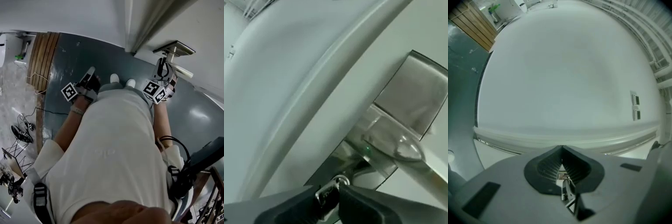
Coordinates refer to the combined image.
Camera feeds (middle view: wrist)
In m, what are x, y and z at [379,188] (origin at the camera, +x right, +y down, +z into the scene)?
(0.055, 0.090, 0.109)

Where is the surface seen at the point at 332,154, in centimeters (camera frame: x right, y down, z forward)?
(-0.4, 5.6, 13.9)

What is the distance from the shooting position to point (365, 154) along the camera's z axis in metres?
0.122

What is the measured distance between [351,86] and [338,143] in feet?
0.279

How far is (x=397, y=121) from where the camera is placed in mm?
118

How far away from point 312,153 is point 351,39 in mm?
251

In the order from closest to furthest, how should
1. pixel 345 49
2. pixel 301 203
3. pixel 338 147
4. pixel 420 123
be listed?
1. pixel 301 203
2. pixel 420 123
3. pixel 338 147
4. pixel 345 49

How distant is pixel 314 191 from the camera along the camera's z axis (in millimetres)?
81

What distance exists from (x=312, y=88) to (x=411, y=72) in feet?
0.586

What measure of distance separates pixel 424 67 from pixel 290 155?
0.243 m

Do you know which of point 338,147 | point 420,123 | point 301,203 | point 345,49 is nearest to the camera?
point 301,203

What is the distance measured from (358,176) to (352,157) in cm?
2.5

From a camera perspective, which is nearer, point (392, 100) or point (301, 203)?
point (301, 203)

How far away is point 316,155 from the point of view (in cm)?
15.3

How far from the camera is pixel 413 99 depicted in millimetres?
118

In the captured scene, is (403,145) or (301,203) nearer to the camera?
(301,203)

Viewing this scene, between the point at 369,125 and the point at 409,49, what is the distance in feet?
0.442

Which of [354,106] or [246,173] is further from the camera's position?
[246,173]

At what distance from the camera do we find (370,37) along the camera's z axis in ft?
0.707

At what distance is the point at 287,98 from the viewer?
28.1 cm

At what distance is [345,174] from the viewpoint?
0.124 metres

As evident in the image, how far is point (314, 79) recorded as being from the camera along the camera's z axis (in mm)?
236

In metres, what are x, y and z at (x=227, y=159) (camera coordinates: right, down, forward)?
(-0.510, 0.200, 0.348)
